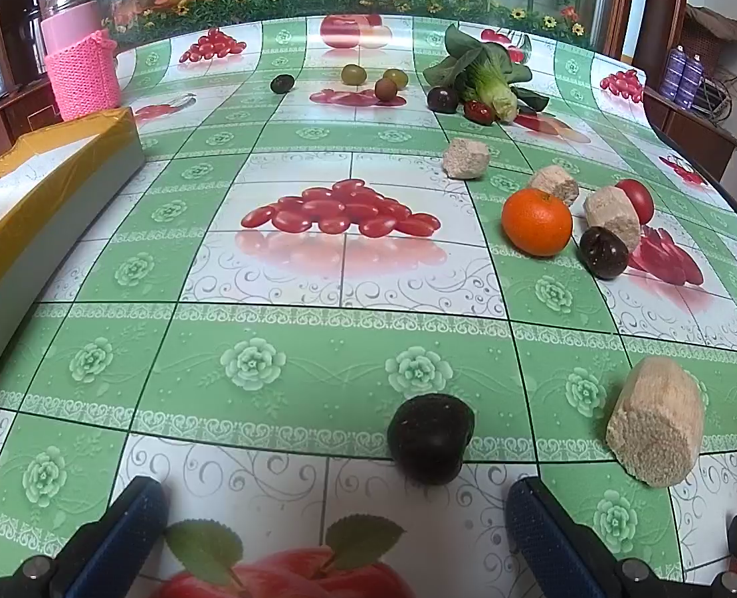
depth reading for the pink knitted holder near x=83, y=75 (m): 0.308
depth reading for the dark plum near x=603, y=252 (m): 0.176
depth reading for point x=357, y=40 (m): 0.449
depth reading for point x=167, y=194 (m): 0.215
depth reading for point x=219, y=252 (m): 0.175
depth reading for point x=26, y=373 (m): 0.122
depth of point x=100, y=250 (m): 0.177
